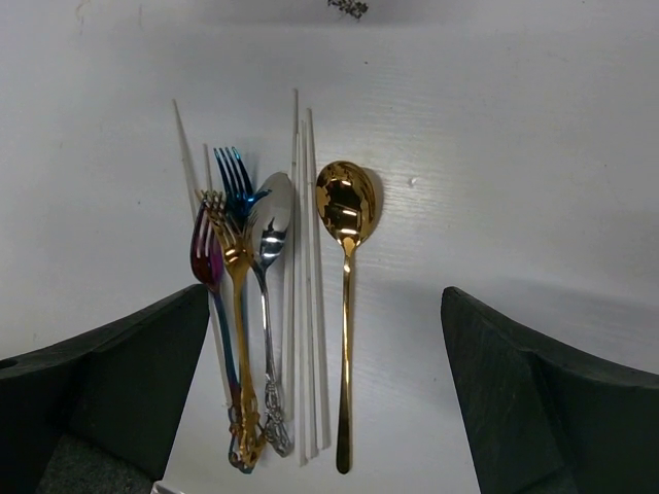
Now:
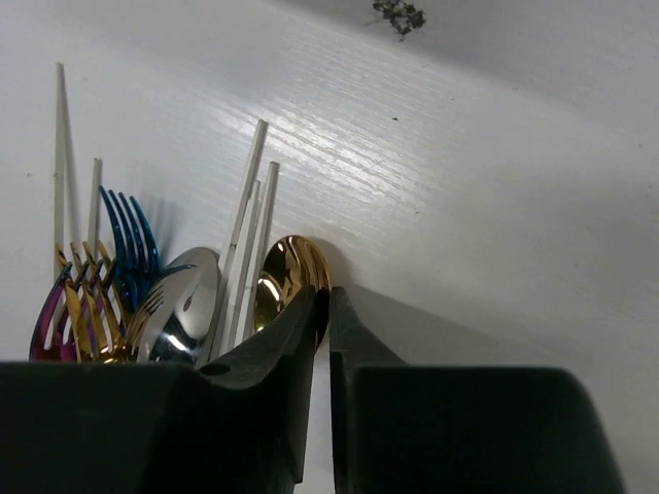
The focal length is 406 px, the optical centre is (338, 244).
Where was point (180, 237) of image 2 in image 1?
[261, 170]
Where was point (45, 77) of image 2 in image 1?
[167, 109]
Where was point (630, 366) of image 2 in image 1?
[532, 149]
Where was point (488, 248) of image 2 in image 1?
[435, 113]
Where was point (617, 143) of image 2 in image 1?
[484, 33]
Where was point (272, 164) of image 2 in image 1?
[307, 109]
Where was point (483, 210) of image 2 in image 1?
[426, 93]
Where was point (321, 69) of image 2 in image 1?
[320, 50]
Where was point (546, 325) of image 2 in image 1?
[479, 144]
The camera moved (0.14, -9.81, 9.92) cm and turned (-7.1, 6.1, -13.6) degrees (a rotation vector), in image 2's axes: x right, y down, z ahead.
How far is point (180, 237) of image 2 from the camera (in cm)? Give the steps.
Same point in image 1: (261, 170)
Lens distortion: small
Corrected for the turn = (261, 170) rotated by (7.1, -6.1, 13.6) degrees = (239, 92)
Shift in y = 92 - 237 = -145 px
Pixels from centre = 92 - 244 = -152 px
Depth = (focal length × move down - pixels from centre × move ahead) / shift = (406 × (-9.81) - (-152) × 9.92) / (-145) = (-3982.86 - (-1507.84)) / (-145) = -2475.02 / (-145) = 17.1 cm
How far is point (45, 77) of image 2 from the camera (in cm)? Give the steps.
Same point in image 1: (167, 109)
Lens distortion: small
Corrected for the turn = (167, 109) rotated by (7.1, -6.1, 13.6) degrees = (150, -5)
Shift in x = 150 - 45 = 105 px
Pixels from centre = 150 - 338 = -188 px
Depth = (focal length × move right - pixels from centre × move ahead) / shift = (406 × 0.14 - (-188) × 9.92) / 105 = (56.84 - (-1864.96)) / 105 = 1921.8 / 105 = 18.3 cm
